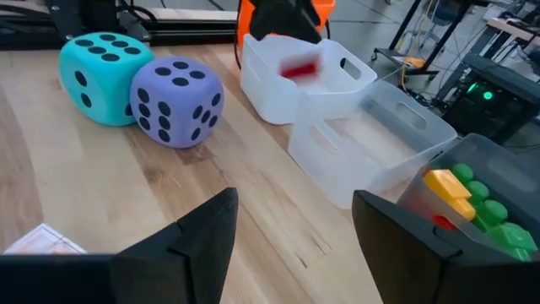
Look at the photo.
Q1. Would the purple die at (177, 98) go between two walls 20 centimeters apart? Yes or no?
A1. Yes.

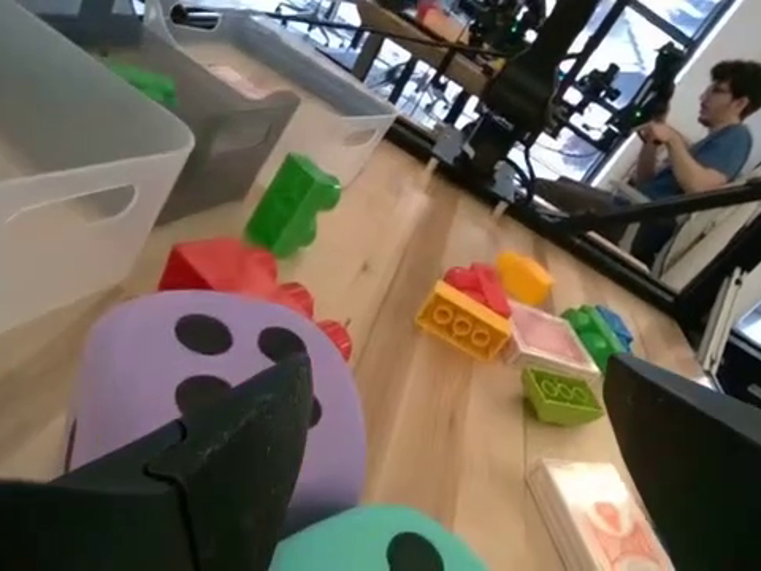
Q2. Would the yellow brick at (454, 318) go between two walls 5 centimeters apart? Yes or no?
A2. Yes.

